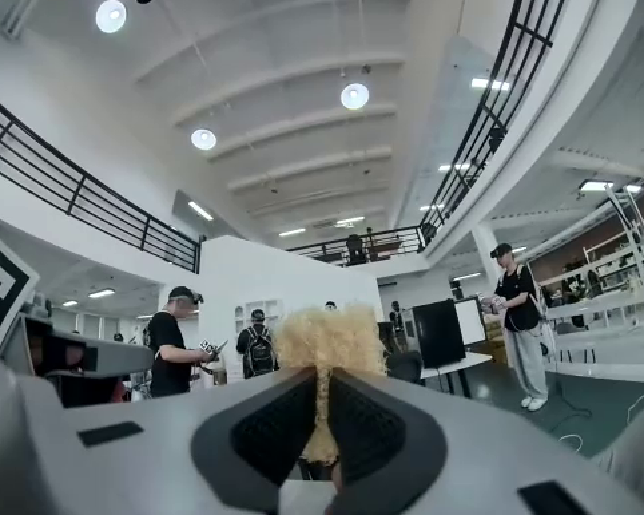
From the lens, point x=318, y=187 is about 5.93 m away.
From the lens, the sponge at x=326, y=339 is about 0.11 m away.
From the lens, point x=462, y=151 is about 2.89 m away.
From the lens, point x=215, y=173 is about 4.91 m away.
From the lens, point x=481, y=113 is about 2.14 m away.
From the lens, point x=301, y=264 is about 3.83 m away.
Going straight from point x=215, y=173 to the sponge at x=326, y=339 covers 6.08 m.
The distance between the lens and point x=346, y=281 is 3.67 m.
